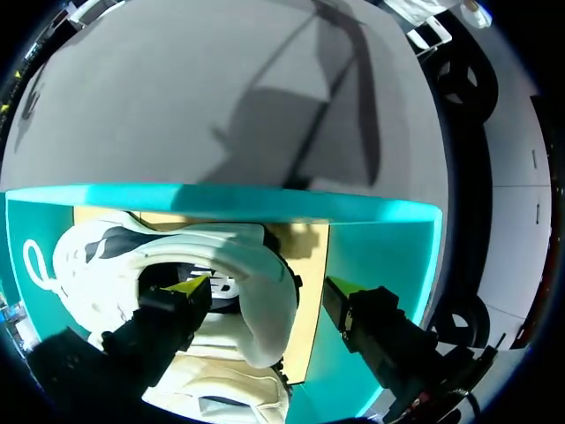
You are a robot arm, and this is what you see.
Input: Estimate how far from the lens the spot at (x=409, y=224) is. Report lengths in millimetres. A rough figure will do.
Output: 87
Input: depth from camera for the spot at (x=309, y=229)
Report lengths in millimetres. A rough figure will do.
Output: 197
Input: i need the depth for the spot at (x=211, y=84)
Report lengths in millimetres. A rough figure will do.
Output: 181
Input: Is the spot at (x=179, y=222) nearer the camera than the spot at (x=418, y=162) is?
Output: Yes.
